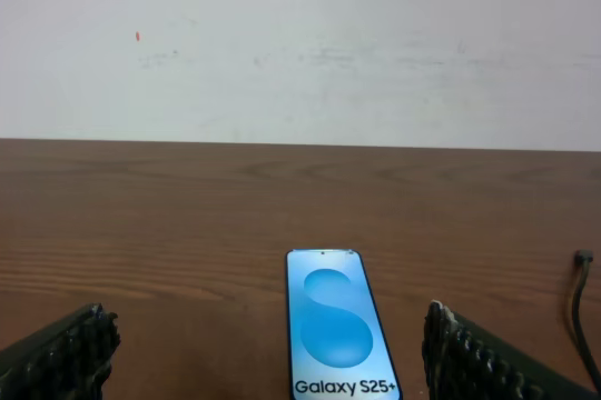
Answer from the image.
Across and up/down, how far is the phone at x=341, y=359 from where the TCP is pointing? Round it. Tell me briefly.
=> 5cm to the right and 15cm down in the gripper frame.
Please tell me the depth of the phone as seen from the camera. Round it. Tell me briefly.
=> Roughly 26cm from the viewpoint.
